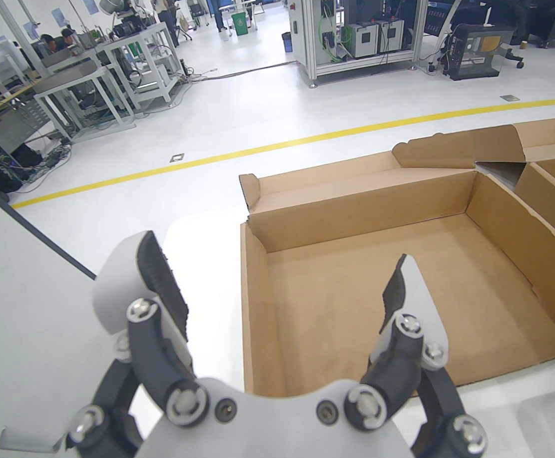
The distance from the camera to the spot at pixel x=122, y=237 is one hundred fifty-three centimetres.
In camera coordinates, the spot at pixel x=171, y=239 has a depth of forty centimetres.
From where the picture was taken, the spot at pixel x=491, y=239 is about twenty-nine centimetres away.
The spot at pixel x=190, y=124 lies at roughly two hundred seventy-three centimetres from the camera.
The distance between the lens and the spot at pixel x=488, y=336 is twenty-two centimetres.
